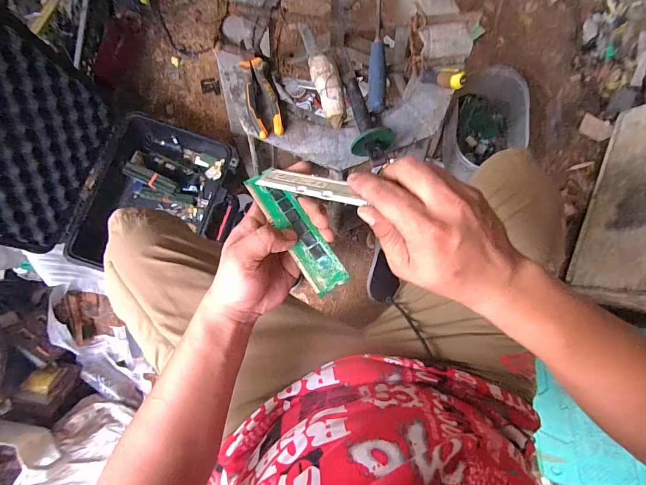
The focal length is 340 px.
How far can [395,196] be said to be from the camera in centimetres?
23.7

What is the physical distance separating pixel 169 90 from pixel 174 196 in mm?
310

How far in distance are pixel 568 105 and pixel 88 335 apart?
4.415ft

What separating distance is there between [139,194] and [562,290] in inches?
35.04

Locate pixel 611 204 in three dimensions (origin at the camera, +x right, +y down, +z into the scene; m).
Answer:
(0.667, -0.087, 0.794)

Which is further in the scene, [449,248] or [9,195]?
[9,195]

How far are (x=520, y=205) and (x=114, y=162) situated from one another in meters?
0.842

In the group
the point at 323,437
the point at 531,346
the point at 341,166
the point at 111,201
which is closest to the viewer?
the point at 531,346

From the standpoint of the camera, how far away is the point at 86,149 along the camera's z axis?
74.9 cm

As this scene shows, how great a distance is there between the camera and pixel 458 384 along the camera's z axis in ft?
1.194

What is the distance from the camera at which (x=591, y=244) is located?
0.796 m

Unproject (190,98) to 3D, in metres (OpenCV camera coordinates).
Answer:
(-0.352, -0.384, 0.915)

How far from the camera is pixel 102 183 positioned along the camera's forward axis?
0.802m

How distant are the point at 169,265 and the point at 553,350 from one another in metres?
0.388

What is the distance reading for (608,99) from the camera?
0.957 metres

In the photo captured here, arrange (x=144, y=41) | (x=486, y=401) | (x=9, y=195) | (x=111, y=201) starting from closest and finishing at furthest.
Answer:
(x=486, y=401) < (x=9, y=195) < (x=111, y=201) < (x=144, y=41)

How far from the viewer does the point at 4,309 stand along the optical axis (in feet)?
2.648

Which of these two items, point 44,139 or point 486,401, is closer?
point 486,401

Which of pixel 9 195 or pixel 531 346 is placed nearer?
pixel 531 346

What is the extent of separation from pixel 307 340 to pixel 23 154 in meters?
0.653

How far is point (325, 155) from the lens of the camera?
539 millimetres

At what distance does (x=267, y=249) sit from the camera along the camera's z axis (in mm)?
276

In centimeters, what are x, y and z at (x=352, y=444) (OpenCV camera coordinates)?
(2.3, 16.0, 27.2)
